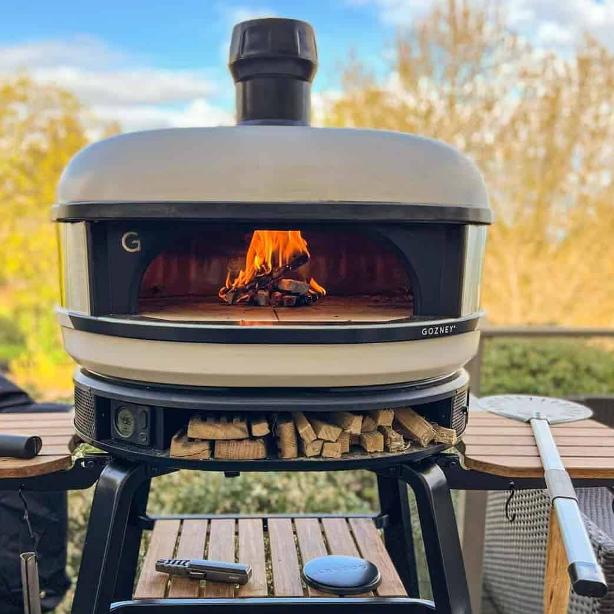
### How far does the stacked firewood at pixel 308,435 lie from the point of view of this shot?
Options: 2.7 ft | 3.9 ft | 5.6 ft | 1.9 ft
5.6 ft

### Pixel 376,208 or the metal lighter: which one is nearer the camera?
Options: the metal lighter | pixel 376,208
pixel 376,208

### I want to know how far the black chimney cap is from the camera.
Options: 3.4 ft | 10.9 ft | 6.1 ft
6.1 ft

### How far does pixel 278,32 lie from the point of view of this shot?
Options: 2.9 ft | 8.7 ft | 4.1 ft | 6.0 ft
6.0 ft

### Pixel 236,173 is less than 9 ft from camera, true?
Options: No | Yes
Yes

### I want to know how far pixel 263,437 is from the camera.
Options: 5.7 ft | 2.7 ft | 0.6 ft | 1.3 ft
5.7 ft

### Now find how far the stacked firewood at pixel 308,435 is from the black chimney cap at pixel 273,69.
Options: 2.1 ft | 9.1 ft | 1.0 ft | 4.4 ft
2.1 ft

